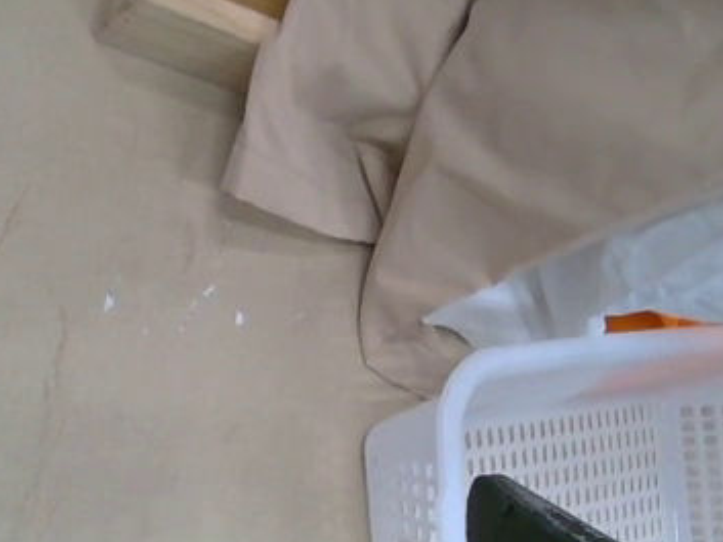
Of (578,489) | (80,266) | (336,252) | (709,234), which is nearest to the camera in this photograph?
(709,234)

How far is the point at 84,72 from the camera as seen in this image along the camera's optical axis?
40.9 cm

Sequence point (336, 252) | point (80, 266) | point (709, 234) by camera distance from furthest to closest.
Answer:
point (336, 252) > point (80, 266) > point (709, 234)

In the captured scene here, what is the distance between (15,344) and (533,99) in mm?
244

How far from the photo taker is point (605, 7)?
0.363 meters

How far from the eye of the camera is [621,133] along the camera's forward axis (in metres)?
0.350

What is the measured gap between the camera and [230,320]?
0.440m

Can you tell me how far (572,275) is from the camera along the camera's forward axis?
1.353 feet

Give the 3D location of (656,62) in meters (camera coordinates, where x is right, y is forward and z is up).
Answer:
(0.105, 0.343, 0.075)

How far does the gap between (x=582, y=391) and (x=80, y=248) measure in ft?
1.097

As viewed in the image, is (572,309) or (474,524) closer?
(474,524)

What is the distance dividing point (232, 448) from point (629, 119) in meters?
0.233

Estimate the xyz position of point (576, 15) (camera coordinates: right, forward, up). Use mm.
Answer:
(84, 375, 101)

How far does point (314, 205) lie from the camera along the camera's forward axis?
45.2cm

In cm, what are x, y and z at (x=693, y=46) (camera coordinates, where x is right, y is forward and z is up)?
(11.4, 33.2, 7.8)

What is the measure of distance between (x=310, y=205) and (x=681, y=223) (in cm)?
17.6

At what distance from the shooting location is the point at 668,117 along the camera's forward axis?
336mm

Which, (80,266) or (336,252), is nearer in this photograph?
(80,266)

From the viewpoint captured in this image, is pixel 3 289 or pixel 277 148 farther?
pixel 277 148

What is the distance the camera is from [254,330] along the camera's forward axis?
449 millimetres

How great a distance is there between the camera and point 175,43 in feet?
1.350

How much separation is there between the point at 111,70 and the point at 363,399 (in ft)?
0.713

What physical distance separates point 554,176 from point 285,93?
0.420ft
